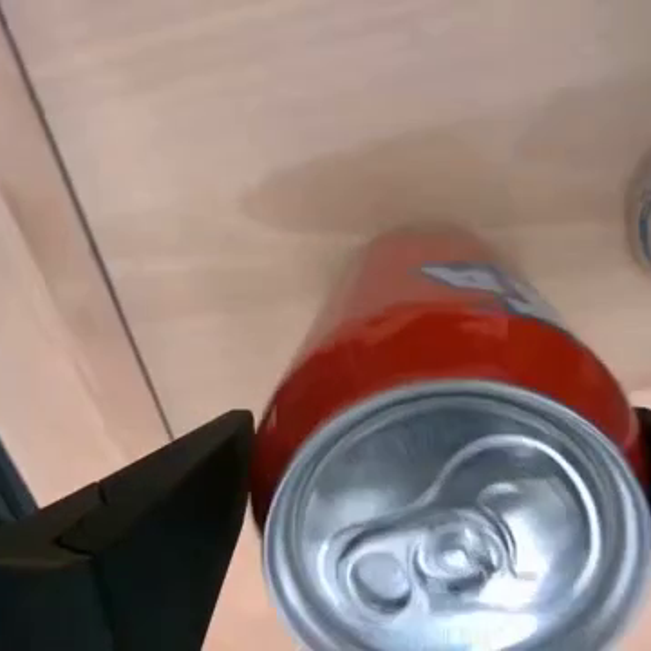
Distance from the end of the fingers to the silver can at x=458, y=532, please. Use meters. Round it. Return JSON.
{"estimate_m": 0.03}
